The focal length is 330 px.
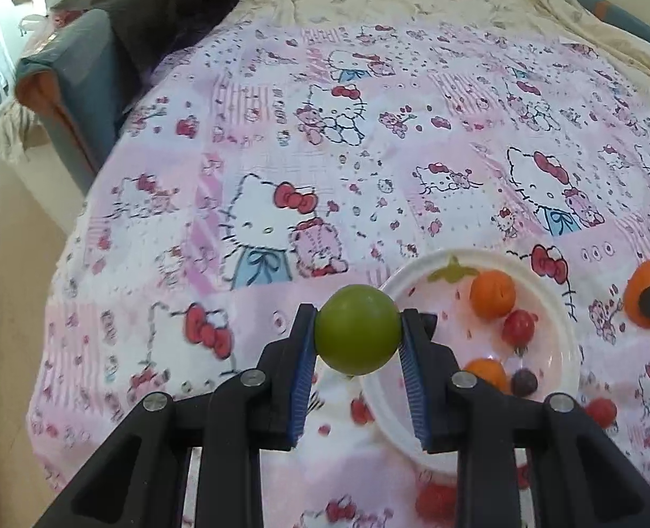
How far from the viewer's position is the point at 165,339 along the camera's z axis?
0.782ft

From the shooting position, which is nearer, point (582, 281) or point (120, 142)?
point (582, 281)

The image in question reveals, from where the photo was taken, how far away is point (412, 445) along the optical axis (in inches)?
7.96

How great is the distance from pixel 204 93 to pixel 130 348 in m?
0.313

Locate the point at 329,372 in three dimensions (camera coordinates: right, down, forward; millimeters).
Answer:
(2, 84, 247)

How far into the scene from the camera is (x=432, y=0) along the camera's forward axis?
0.735m

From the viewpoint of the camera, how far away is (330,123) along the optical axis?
386 mm

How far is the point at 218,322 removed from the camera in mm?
248

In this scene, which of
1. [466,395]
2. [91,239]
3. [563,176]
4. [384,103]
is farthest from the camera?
[384,103]

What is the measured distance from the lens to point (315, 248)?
0.283 m

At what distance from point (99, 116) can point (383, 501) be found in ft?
1.666

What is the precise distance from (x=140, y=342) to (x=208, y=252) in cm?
10.0

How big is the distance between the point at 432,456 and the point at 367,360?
0.153 m

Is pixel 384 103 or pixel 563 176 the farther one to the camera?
pixel 384 103

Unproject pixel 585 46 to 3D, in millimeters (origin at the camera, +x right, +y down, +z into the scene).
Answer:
(733, -609, 557)

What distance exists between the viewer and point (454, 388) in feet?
0.243

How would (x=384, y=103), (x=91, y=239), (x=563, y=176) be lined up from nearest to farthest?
(x=91, y=239) → (x=563, y=176) → (x=384, y=103)

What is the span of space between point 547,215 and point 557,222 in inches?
0.59

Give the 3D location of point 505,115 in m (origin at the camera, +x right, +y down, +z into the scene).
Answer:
(0.260, -0.213, 0.390)

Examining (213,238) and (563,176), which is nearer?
(213,238)

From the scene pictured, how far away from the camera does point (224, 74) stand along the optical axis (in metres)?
0.400

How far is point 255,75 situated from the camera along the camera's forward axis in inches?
17.26

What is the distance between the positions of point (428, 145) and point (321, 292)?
23.3cm
